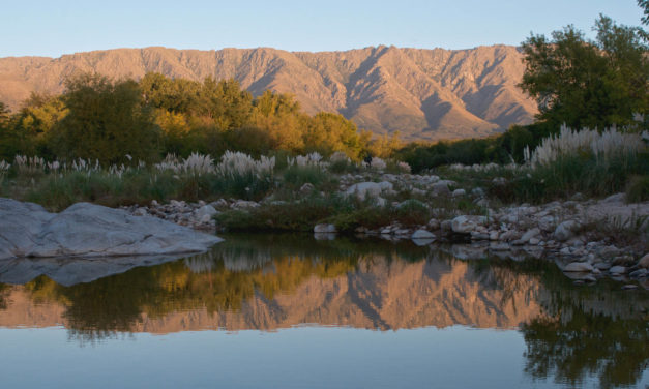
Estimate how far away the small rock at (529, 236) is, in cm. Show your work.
Edges: (519, 240), (540, 230)
Actual size ≈ 36.5 cm
Size in the image = √((540 − 519)² + (240 − 230)²) = 23 px
Focal length ≈ 600 px
Distance = focal length × actual size ÷ size in the image = 600 × 36.5 ÷ 23 = 952.2 cm
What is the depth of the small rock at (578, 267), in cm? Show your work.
Edges: (562, 268), (593, 268)
Actual size ≈ 36.6 cm
Size in the image = 593 − 562 = 31 px
Distance = focal length × actual size ÷ size in the image = 600 × 36.6 ÷ 31 = 708.4 cm
